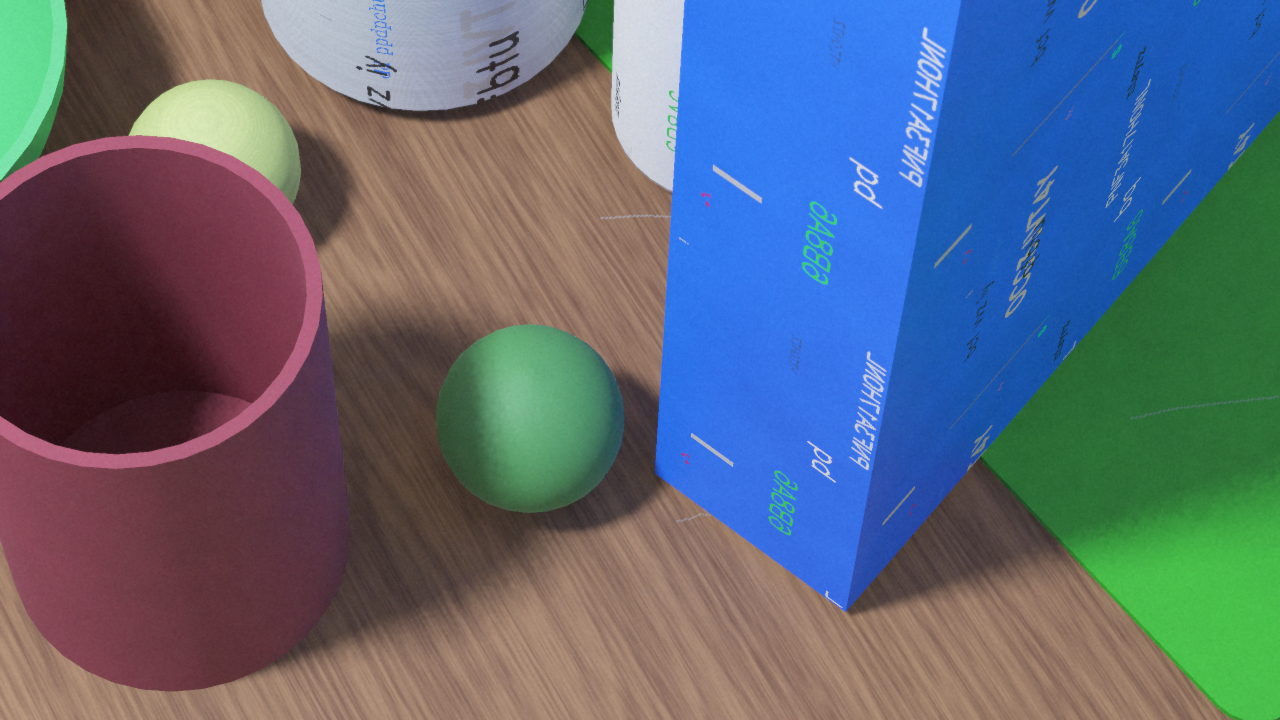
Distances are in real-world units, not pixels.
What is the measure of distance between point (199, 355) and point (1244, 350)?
0.235m

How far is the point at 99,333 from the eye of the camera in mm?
683

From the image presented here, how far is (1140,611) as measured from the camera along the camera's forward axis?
0.694m

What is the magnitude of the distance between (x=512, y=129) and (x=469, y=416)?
0.102 meters

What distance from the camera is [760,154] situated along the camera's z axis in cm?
57.4

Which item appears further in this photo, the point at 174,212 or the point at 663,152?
the point at 663,152

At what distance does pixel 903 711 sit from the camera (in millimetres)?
683

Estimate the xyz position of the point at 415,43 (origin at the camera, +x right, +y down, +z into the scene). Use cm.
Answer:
(-5.1, -7.1, 72.3)

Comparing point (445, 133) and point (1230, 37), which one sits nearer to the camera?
point (1230, 37)

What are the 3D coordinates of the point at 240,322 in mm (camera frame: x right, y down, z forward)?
(-85, -8, 680)

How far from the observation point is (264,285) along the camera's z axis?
659 mm

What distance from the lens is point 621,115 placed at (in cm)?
73.5

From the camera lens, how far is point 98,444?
27.78 inches

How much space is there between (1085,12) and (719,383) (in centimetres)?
12.8

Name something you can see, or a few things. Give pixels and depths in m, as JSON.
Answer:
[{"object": "ball", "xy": [530, 418], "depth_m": 0.672}]

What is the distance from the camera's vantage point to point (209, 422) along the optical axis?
0.709 meters

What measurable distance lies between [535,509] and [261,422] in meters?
0.101

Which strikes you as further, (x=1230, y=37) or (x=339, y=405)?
(x=339, y=405)
